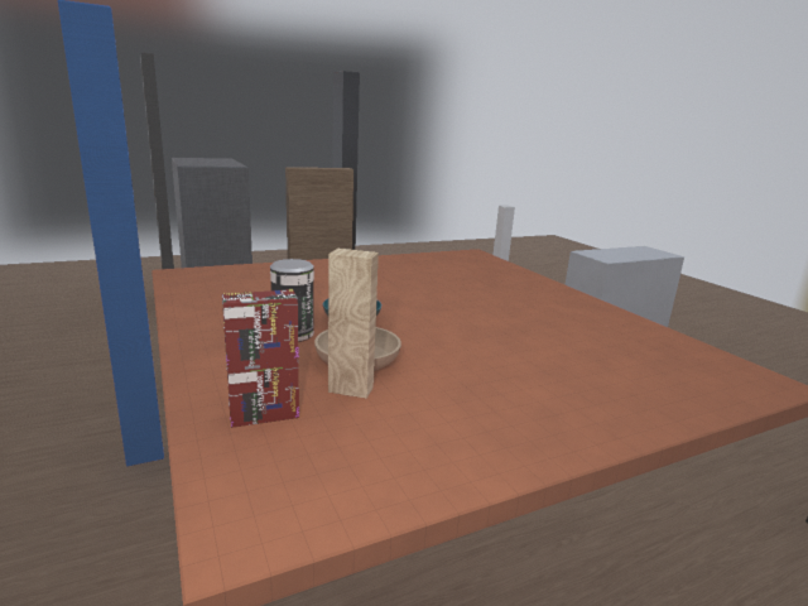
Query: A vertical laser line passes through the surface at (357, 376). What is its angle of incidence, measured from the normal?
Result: 90°.
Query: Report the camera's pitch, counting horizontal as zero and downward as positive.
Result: 19°.
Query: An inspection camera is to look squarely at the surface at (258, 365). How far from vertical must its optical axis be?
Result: 90°.
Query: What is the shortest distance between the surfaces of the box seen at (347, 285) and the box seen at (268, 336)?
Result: 5.1 cm.
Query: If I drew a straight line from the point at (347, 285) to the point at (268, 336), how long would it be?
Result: 11.4 cm.
